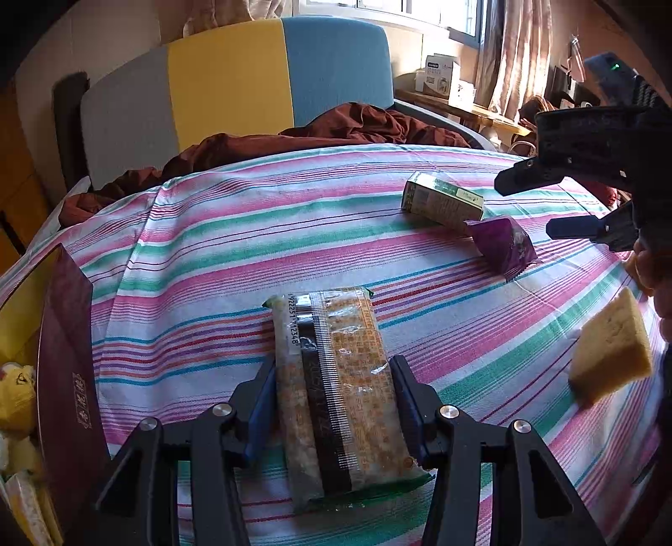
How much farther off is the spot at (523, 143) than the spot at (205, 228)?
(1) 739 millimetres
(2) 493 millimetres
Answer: (2)
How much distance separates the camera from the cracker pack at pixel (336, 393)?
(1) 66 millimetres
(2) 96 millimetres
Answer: (2)
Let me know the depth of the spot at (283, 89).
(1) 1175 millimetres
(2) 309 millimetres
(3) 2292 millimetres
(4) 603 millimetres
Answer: (4)
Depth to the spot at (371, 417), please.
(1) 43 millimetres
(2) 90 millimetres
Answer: (2)
